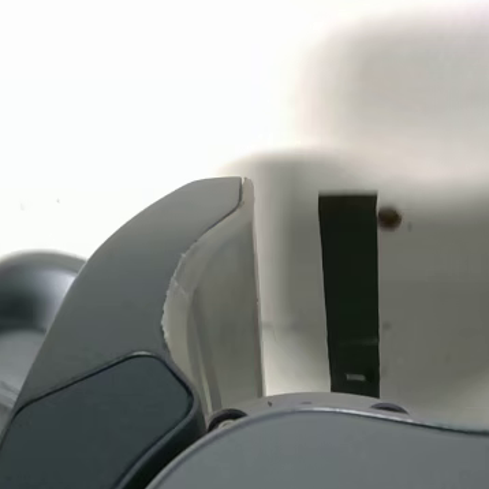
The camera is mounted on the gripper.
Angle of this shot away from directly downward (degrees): 31
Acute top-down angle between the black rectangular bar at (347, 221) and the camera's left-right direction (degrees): 83
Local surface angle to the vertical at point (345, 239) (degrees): 90
